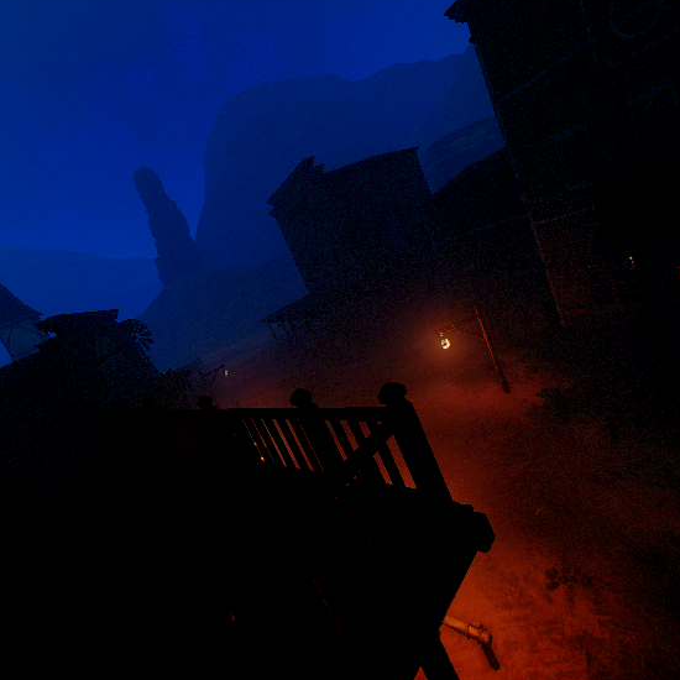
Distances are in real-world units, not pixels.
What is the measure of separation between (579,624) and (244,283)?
225 feet

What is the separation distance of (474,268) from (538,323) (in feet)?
17.7

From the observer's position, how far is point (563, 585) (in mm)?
7073

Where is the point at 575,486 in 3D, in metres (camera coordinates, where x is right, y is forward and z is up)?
(5.32, 9.03, -3.30)

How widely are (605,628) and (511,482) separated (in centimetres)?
383

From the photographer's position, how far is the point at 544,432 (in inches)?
441

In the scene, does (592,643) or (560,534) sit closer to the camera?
(592,643)

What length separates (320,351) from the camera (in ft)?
93.6

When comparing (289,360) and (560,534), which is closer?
(560,534)

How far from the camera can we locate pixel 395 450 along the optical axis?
1355 cm

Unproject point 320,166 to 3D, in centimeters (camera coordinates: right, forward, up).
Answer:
(-122, 2502, 1104)

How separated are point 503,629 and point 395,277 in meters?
22.1

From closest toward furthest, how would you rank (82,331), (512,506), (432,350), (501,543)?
(501,543) < (512,506) < (82,331) < (432,350)

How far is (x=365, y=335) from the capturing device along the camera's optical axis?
2705cm

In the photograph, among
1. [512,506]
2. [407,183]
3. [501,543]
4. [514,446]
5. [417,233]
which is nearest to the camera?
[501,543]

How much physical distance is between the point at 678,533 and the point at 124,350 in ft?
78.5

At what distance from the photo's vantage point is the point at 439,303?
97.9ft

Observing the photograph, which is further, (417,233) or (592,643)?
(417,233)

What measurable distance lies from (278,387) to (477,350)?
13.9 meters

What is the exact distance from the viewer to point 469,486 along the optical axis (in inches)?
411

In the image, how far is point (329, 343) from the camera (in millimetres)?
28947

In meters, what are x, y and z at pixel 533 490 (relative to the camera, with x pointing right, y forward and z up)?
(4.56, 9.41, -3.53)

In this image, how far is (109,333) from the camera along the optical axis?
21296mm
